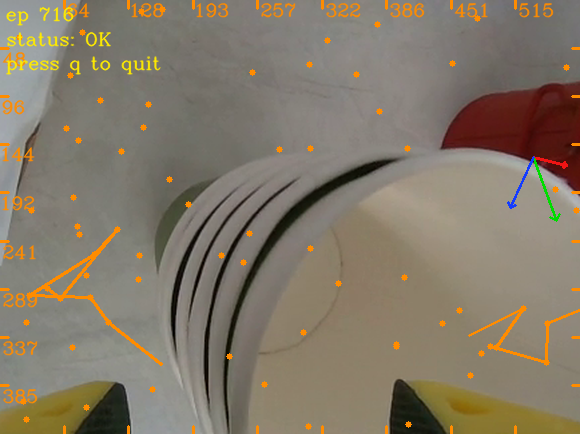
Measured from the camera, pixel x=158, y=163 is 10.2 inches away.
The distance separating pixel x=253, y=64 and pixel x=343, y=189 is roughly 7.3 inches.
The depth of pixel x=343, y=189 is 4.2 inches.
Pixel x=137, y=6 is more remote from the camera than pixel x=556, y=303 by 4.1 inches.
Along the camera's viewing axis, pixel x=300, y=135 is 11.3 inches out.
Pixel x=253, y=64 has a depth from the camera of 10.7 inches.
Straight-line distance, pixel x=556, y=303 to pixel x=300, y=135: 6.7 inches.
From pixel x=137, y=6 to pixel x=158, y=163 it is 3.0 inches.
